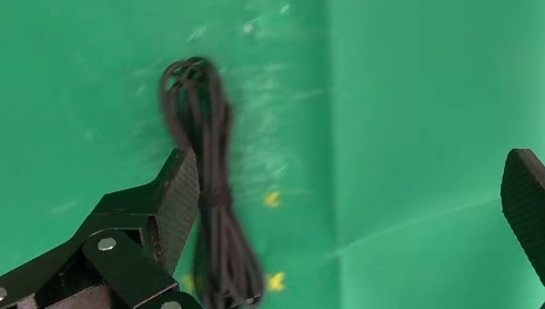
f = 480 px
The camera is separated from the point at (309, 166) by 331 mm.
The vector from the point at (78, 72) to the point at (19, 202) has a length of 104 mm.
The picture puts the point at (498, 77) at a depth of 302 mm.
